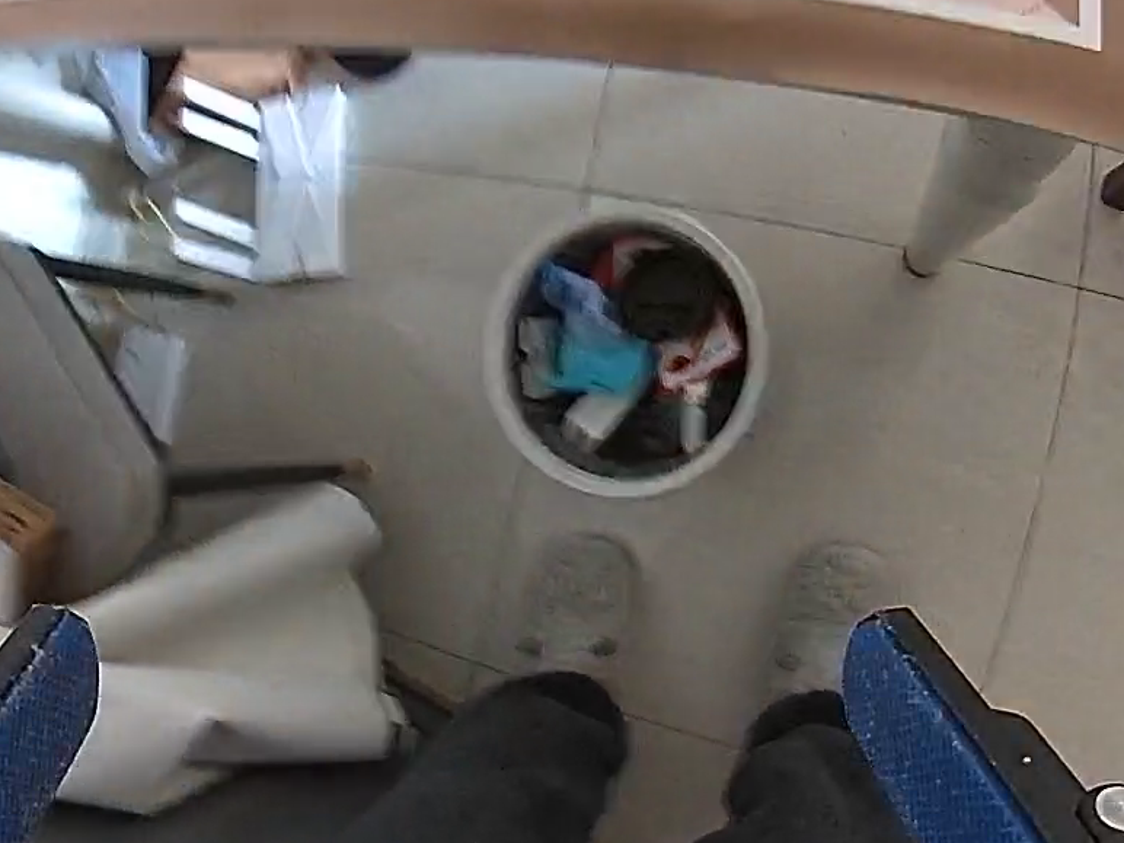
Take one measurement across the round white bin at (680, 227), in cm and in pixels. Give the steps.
Physical size ≈ 24.9 cm
Edges: (622, 212), (630, 498)
Size in the image = √((630 − 622)² + (498 − 212)²) = 286 px
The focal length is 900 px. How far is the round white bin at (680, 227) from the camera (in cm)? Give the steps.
Depth = focal length × physical size / size in the image = 900 × 24.9 / 286 = 78.4 cm
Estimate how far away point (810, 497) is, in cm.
93.1
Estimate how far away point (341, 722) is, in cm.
83.9
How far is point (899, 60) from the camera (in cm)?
26.8
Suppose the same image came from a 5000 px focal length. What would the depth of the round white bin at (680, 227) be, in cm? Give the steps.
Depth = focal length × physical size / size in the image = 5000 × 24.9 / 286 = 435.3 cm
